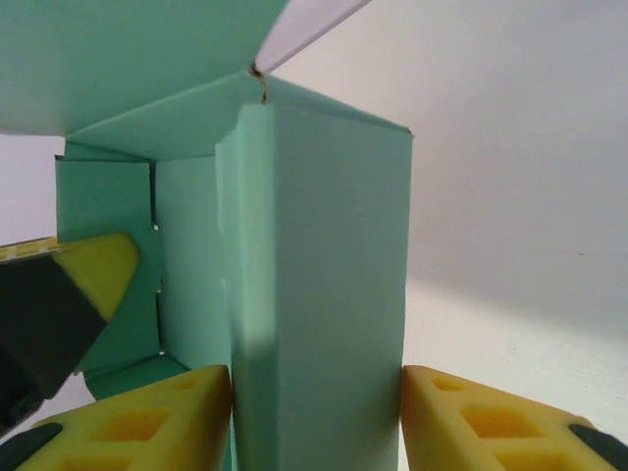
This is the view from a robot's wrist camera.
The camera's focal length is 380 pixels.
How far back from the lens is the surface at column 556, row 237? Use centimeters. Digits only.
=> 17.8
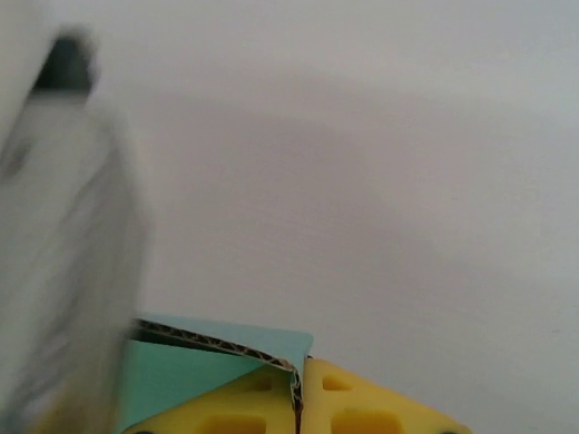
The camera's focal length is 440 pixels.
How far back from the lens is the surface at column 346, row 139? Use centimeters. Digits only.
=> 25.9
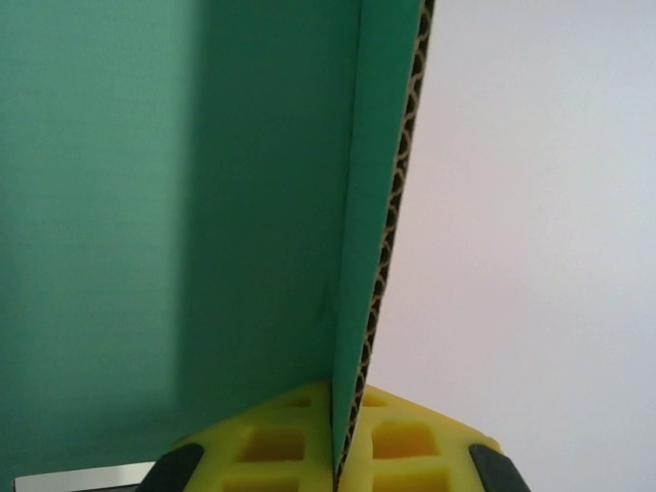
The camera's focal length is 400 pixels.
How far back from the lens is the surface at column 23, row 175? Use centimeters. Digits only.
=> 7.0
